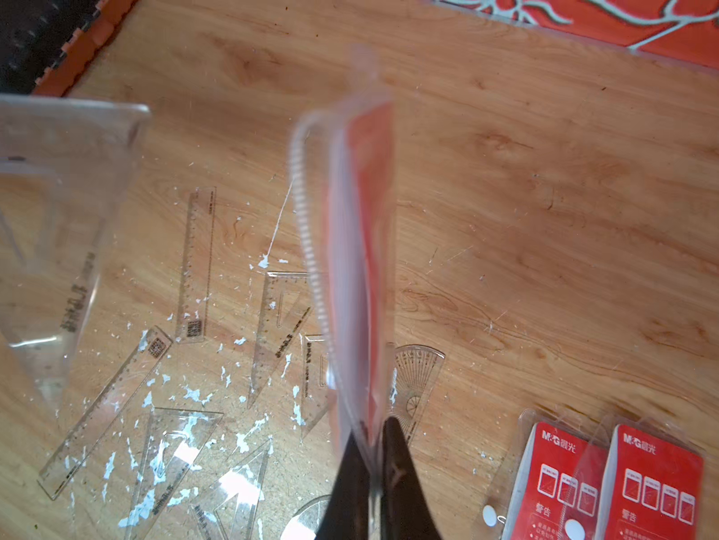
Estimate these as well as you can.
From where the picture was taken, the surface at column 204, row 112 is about 38.2 centimeters away.
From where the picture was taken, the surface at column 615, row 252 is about 27.7 centimeters away.
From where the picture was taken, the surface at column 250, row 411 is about 29.3 centimeters away.
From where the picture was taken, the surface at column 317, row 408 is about 28.5 centimeters away.
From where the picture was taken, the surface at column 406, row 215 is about 31.6 centimeters away.
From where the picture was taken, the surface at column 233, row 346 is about 31.0 centimeters away.
